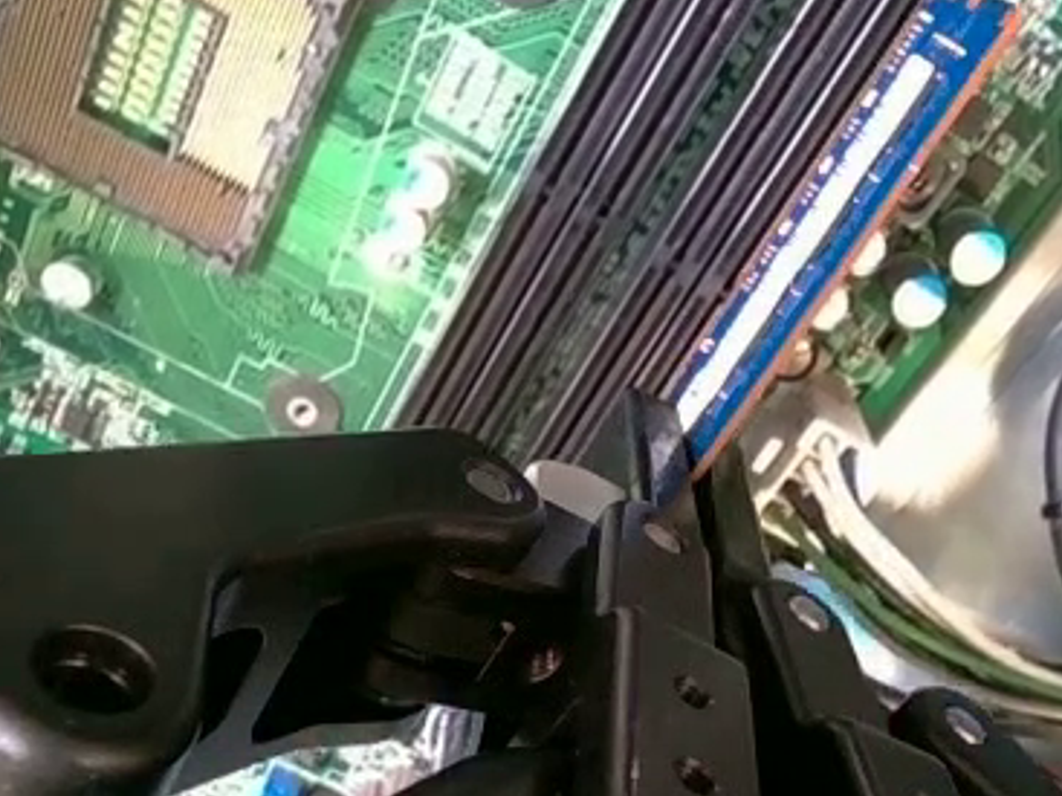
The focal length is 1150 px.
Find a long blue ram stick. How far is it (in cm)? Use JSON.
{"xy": [959, 33], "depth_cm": 13.6}
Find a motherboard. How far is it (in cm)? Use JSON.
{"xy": [96, 149], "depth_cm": 16.2}
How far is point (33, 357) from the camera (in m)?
0.179
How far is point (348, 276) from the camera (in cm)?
17.2
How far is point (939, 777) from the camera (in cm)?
9.9
